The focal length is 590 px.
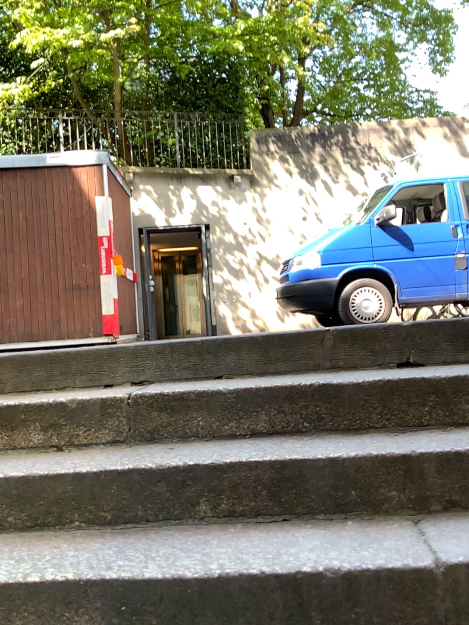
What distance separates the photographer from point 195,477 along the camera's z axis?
5.35 ft

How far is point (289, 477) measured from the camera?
160cm

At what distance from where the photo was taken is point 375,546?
4.46 ft

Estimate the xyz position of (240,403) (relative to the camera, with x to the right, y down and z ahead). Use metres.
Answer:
(0.02, 0.30, 1.92)

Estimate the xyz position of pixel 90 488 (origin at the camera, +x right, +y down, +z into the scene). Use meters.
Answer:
(-0.40, 0.49, 1.66)

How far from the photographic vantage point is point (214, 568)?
133 centimetres

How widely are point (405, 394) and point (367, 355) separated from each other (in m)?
0.33

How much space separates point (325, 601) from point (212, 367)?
43.2 inches

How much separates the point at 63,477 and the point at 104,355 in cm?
72

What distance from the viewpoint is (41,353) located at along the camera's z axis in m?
2.38

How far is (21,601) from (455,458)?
112 centimetres

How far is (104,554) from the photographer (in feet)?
4.75

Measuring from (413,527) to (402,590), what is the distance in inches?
8.7

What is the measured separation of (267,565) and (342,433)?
0.63 m

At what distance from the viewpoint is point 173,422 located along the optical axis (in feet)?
6.37

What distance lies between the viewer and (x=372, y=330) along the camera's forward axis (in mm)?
2210

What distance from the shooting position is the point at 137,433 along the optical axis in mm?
1949

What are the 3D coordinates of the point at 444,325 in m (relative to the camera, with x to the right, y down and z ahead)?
(0.79, 0.05, 2.21)
